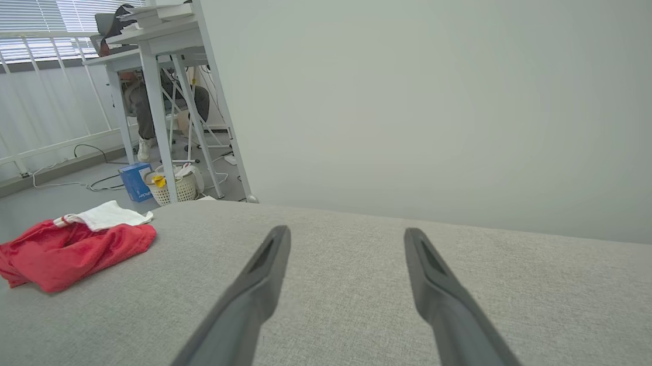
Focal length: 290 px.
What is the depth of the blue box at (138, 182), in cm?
151.3
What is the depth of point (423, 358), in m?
0.215
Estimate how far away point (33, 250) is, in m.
0.347
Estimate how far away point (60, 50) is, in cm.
213.0
